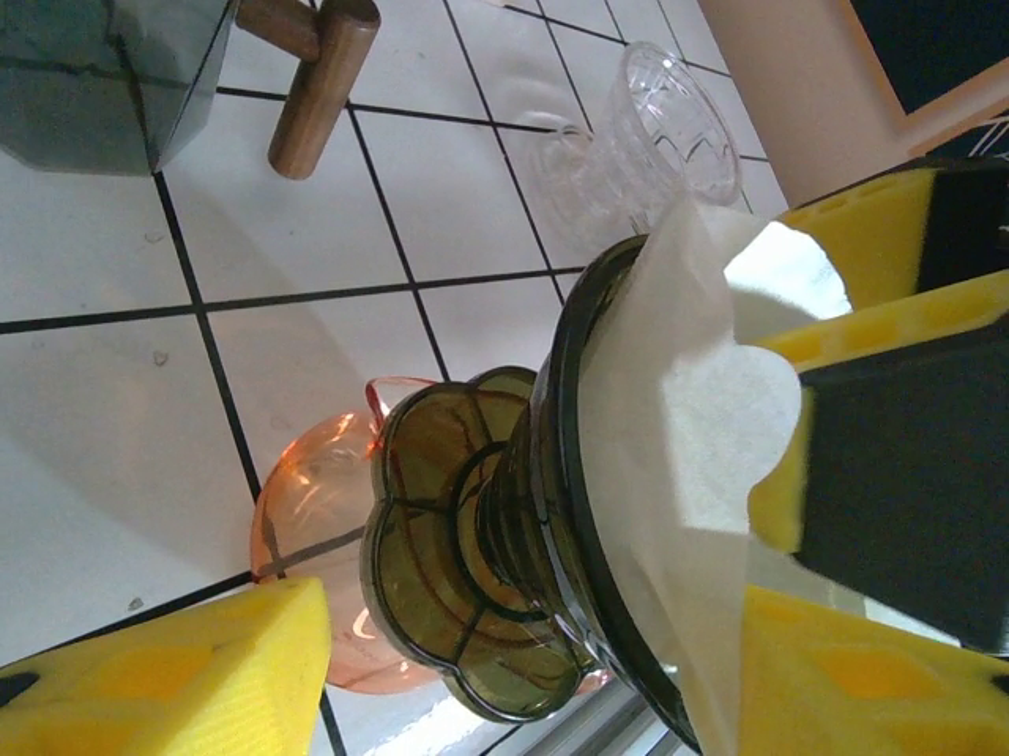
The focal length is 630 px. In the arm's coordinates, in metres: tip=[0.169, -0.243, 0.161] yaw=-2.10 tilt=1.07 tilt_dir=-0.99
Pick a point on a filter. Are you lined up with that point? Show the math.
Filter: at (678, 426)
Going straight down, the gripper lands at: (215, 641)
Gap right in the picture ≈ 0.007 m
Gap up in the picture ≈ 0.022 m
Picture right, in the arm's axes = (cos(yaw), sin(yaw)) = (cos(-2.10), sin(-2.10)) = (-0.505, -0.863)
Picture up, in the arm's axes = (-sin(yaw), cos(yaw)) = (0.863, -0.505)
Move = gap right × picture right + gap up × picture up = 0.007 × (-0.505, -0.863) + 0.022 × (0.863, -0.505) = (0.015, -0.017) m
Goal = tip + move = (0.169, -0.243) + (0.015, -0.017) = (0.184, -0.260) m
Length of the move = √(0.015² + (-0.017)²) = 0.023 m
Lined up (within 0.02 m)? 0.023 ≥ 0.02, so no
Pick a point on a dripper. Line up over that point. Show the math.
Dripper: at (473, 583)
Going straight down, the gripper lands at: (215, 641)
Gap right in the picture ≈ 0.035 m
Gap up in the picture ≈ 0.012 m
Picture right, in the arm's axes = (cos(yaw), sin(yaw)) = (cos(-2.10), sin(-2.10)) = (-0.505, -0.863)
Picture up, in the arm's axes = (-sin(yaw), cos(yaw)) = (0.863, -0.505)
Move = gap right × picture right + gap up × picture up = 0.035 × (-0.505, -0.863) + 0.012 × (0.863, -0.505) = (-0.007, -0.036) m
Goal = tip + move = (0.169, -0.243) + (-0.007, -0.036) = (0.162, -0.279) m
Length of the move = √((-0.007)² + (-0.036)²) = 0.037 m
Lined up already (within 0.02 m)? 0.037 ≥ 0.02, so no
